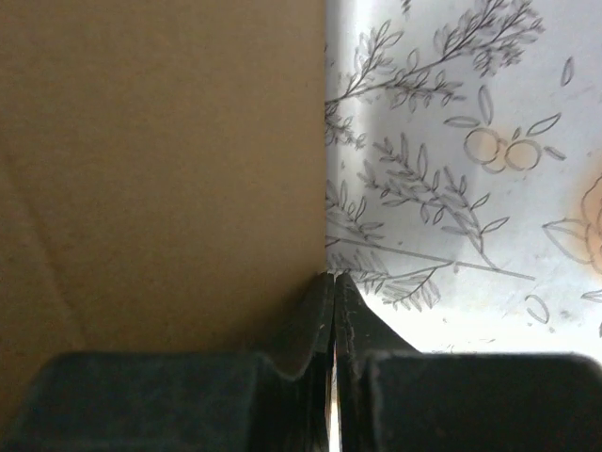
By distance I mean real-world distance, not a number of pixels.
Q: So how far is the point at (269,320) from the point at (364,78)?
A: About 0.076 m
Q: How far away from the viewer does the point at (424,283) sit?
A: About 0.136 m
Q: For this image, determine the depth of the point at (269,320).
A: About 0.123 m
